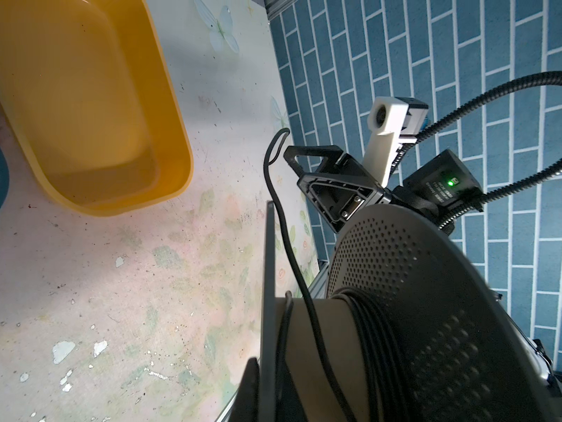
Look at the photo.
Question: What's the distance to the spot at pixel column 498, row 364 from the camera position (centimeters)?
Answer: roughly 6.6 centimeters

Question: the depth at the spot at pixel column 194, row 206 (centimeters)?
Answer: roughly 38.8 centimeters

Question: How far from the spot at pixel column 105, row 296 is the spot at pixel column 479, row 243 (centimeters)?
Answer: roughly 77.9 centimeters

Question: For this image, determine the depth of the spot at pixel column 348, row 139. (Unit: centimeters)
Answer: roughly 69.9 centimeters

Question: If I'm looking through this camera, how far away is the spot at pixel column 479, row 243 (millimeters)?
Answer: roughly 612 millimeters

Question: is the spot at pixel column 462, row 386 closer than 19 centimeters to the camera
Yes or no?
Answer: yes

